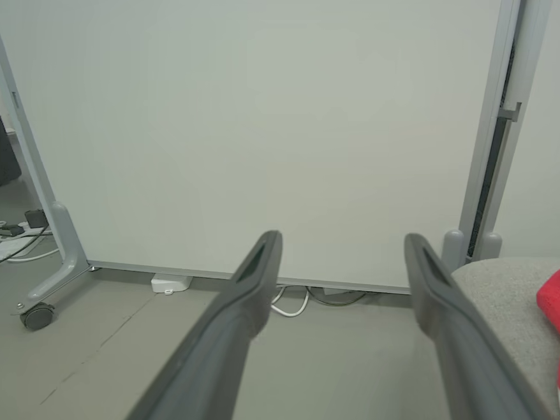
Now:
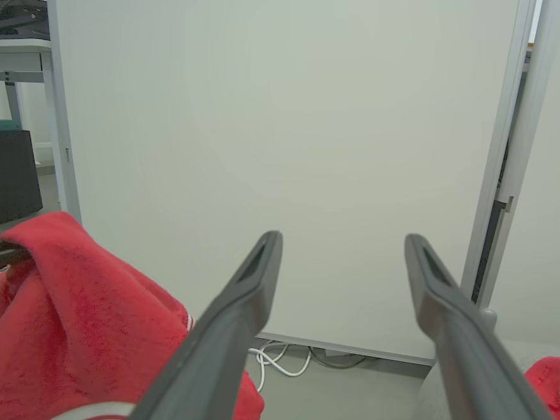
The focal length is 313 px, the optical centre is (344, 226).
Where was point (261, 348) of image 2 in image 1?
hidden
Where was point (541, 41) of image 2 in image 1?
out of view
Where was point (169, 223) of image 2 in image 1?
[139, 166]
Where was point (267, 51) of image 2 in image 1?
out of view
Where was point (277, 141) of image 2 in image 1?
[244, 55]
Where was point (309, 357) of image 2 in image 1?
[307, 297]
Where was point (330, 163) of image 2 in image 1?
[308, 78]
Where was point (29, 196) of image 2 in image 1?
[4, 163]
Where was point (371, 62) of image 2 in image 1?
out of view
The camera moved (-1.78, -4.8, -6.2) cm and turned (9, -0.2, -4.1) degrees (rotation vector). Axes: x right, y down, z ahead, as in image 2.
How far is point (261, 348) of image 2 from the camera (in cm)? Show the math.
Match in image 1: hidden, so can't triangulate
Estimated depth ≈ 85.3 cm
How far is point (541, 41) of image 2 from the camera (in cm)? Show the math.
Match in image 1: out of view, so can't triangulate
Estimated depth ≈ 53.8 cm
